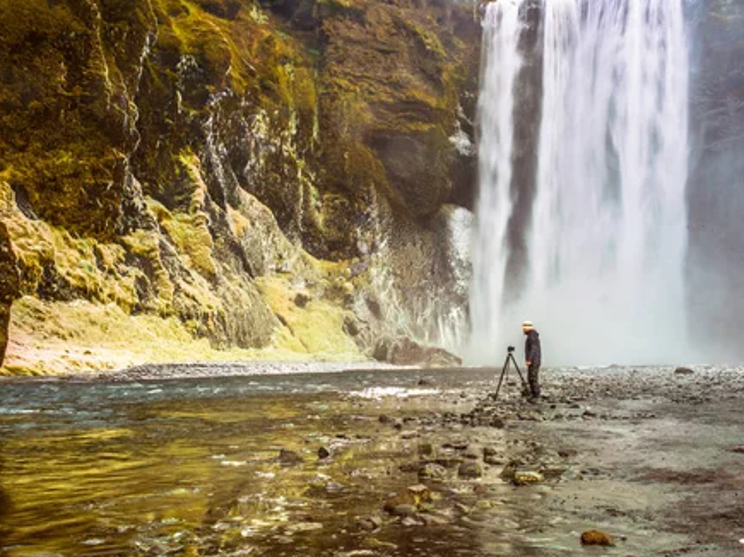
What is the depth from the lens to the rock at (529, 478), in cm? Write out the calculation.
Opposite edges: (510, 477), (544, 477)
Actual size parallel to the image plane ≈ 36.2 cm
Apparent size = 544 − 510 = 34 px
Focal length ≈ 650 px
Depth = focal length × actual size / apparent size = 650 × 36.2 / 34 = 692.1 cm
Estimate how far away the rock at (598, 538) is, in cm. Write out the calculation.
Opposite edges: (579, 537), (612, 539)
Actual size parallel to the image plane ≈ 23.2 cm
Apparent size = √((612 − 579)² + (539 − 537)²) = 33 px
Depth = focal length × actual size / apparent size = 650 × 23.2 / 33 = 457.0 cm
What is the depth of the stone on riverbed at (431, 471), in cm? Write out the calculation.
Opposite edges: (418, 470), (447, 474)
Actual size parallel to the image plane ≈ 32.5 cm
Apparent size = √((447 − 418)² + (474 − 470)²) = 29 px
Depth = focal length × actual size / apparent size = 650 × 32.5 / 29 = 728.4 cm
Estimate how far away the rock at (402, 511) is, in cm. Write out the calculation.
Opposite edges: (387, 511), (416, 509)
Actual size parallel to the image plane ≈ 24.7 cm
Apparent size = √((416 − 387)² + (511 − 509)²) = 29 px
Depth = focal length × actual size / apparent size = 650 × 24.7 / 29 = 553.6 cm
